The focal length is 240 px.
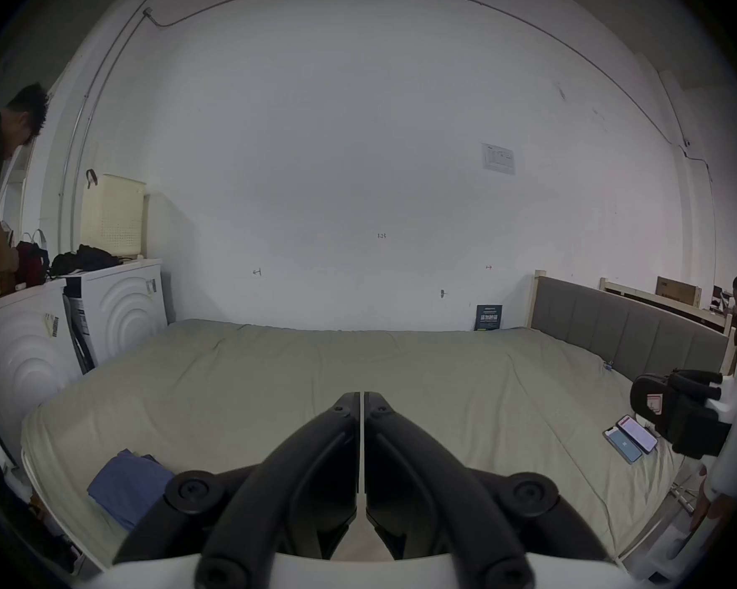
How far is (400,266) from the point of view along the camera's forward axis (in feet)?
3.907

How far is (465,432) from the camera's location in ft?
1.564

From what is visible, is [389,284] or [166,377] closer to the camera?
[166,377]

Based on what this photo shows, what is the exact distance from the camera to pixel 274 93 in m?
0.958

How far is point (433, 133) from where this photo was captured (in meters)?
1.059

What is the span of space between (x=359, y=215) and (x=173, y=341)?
1.050 meters

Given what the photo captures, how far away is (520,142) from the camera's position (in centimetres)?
107.0

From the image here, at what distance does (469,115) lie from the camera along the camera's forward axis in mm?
1038

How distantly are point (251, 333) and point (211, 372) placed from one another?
37.1 cm

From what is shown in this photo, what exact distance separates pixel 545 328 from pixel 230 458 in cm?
142.4

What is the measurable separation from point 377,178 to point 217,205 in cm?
88.1

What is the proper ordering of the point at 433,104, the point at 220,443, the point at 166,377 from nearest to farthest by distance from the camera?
the point at 220,443 → the point at 166,377 → the point at 433,104

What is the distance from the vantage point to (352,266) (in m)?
1.179

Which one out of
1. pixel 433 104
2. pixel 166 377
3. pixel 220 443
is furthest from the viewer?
pixel 433 104

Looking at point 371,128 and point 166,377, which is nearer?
point 166,377

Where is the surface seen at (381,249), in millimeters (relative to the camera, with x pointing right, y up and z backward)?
(67, 224, -1170)

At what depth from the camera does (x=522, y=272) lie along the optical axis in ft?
4.025

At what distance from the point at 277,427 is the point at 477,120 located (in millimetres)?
1667

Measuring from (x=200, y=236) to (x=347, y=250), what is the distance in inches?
33.67

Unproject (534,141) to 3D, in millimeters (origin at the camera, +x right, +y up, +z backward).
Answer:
(1072, 975, -1065)

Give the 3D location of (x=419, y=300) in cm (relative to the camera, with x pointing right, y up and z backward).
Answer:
(27.0, -3.4, -122.9)

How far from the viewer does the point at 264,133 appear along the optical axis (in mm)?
1010
